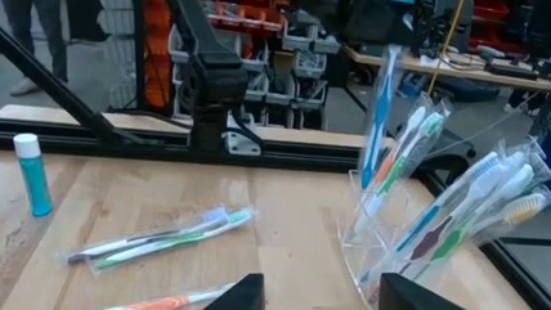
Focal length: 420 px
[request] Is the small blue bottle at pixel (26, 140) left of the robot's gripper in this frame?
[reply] Yes.
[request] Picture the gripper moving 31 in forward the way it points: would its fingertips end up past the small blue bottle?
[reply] Yes.
